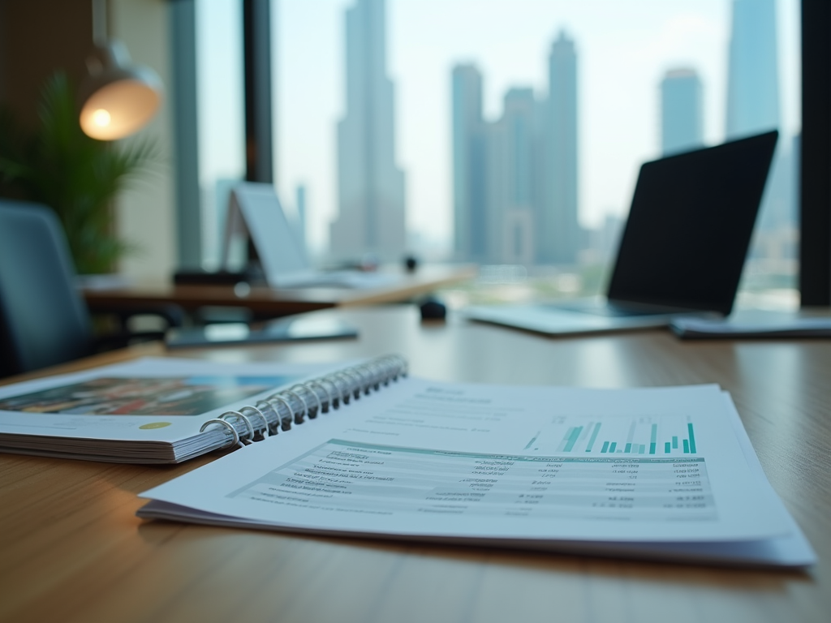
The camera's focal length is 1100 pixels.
From the camera, how far is the metal spiral binding in millimeters? Answer in JSON.
Answer: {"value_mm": 726}
What's the span of the laptop at x=669, y=246 along its longest direction in millimeters? Answer in JSON.
Answer: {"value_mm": 313}
What is the distance between the camera and the laptop keyboard in millimeters? Answer in JSON.
Answer: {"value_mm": 1185}
